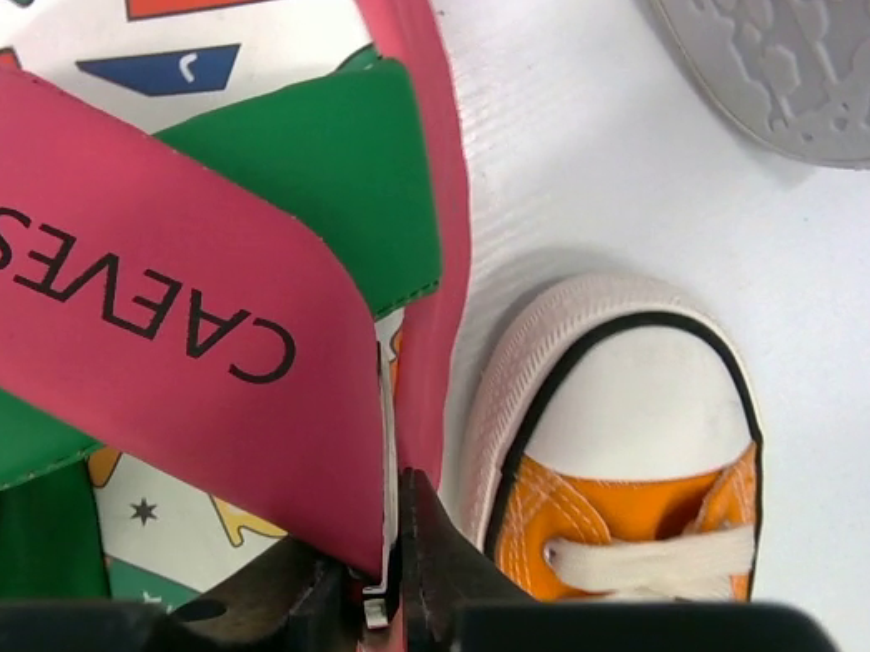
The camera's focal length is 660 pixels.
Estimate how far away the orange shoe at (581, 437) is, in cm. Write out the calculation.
Actual size ≈ 7.9 cm
Edges: (466, 437), (761, 437)
Size in pixels = 761 − 466 = 295 px
Depth = focal length × actual size ÷ size in pixels = 660 × 7.9 ÷ 295 = 17.7 cm
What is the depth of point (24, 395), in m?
0.09
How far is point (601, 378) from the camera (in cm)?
16.0
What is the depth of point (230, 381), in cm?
9.5
